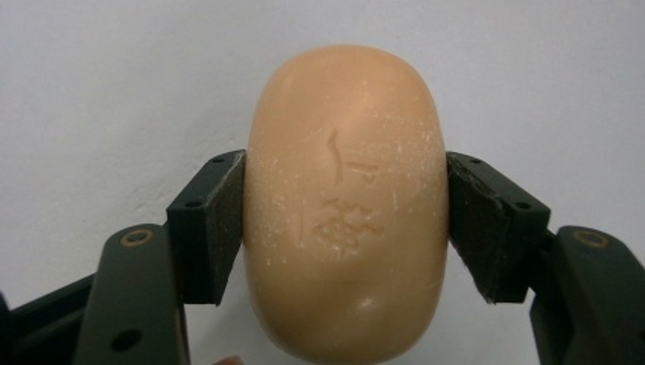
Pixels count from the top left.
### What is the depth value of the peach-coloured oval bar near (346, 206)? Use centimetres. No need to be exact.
about 8 centimetres

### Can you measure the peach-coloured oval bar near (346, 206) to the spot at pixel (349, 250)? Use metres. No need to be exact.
about 0.01 metres

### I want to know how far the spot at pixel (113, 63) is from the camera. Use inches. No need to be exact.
about 6 inches

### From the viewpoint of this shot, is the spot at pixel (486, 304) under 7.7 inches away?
yes

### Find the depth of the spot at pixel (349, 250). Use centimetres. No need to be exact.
about 8 centimetres

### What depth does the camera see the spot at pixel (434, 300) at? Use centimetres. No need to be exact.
about 9 centimetres

